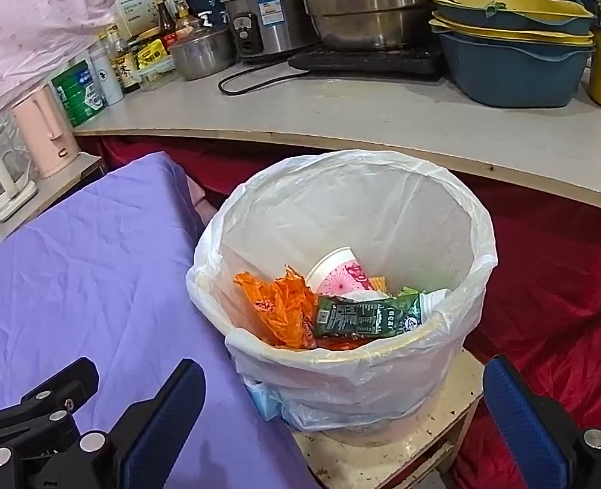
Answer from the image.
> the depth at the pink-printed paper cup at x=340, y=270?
Somewhere near 42.5 centimetres.
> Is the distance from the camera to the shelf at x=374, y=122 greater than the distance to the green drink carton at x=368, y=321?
Yes.
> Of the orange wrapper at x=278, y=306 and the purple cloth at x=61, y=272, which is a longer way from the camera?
The purple cloth sits farther back.
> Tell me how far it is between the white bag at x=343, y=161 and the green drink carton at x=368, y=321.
My estimate is 17.9 centimetres.
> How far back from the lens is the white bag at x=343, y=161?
The white bag at x=343, y=161 sits about 39.5 centimetres away.
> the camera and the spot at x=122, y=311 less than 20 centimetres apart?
No.
